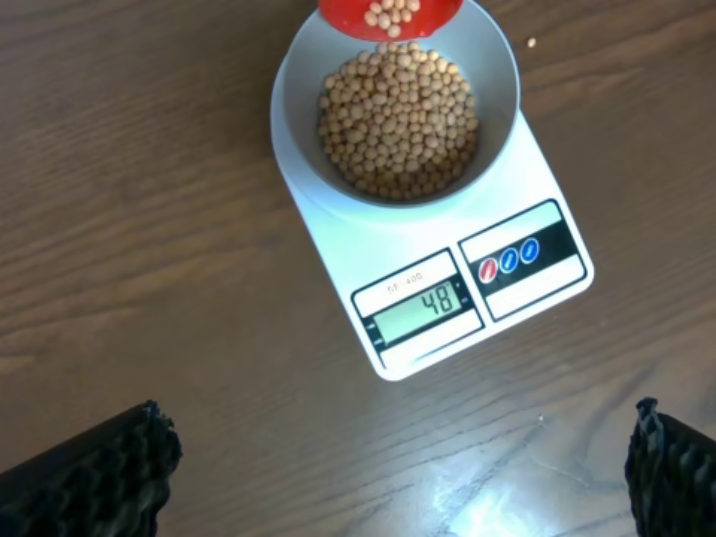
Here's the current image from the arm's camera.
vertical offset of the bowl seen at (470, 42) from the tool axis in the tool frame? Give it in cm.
up 7cm

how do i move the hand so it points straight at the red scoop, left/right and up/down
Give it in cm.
left 2cm; up 7cm

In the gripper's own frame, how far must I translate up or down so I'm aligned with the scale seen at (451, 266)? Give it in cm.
down 6cm

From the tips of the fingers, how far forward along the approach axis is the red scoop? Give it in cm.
17cm

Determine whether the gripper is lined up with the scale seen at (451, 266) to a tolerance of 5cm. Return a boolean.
false

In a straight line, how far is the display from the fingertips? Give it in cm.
21cm

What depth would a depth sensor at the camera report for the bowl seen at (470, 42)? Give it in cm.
26cm

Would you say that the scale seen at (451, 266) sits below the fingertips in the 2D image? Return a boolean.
false

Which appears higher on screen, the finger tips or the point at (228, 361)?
the point at (228, 361)

